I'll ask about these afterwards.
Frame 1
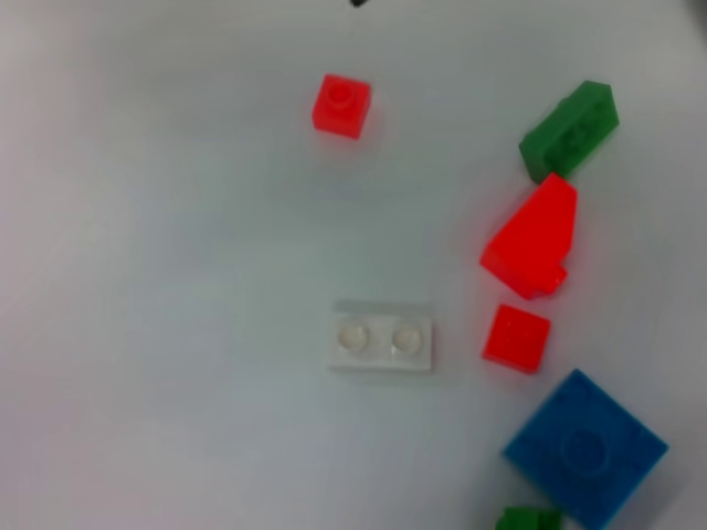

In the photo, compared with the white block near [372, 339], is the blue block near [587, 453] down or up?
down

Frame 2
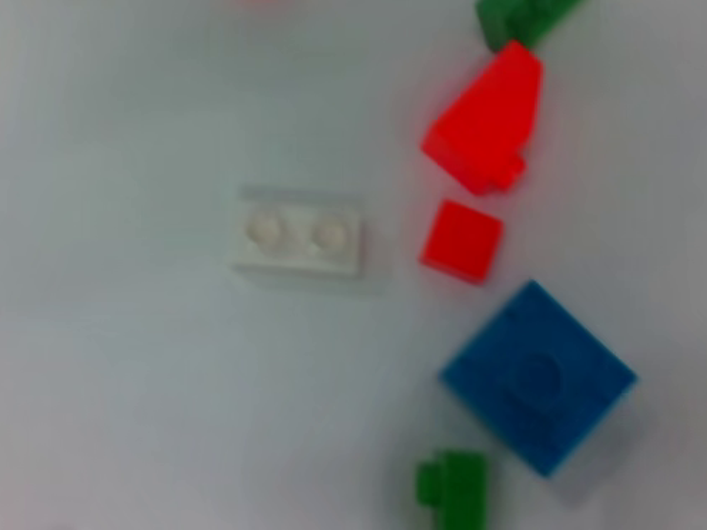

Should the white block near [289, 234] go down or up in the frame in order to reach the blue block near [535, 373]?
down

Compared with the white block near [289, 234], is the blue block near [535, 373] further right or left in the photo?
right

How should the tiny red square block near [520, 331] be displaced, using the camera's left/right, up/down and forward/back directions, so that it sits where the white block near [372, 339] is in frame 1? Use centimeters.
4.3 centimetres left, 0.3 centimetres down, 0.2 centimetres forward

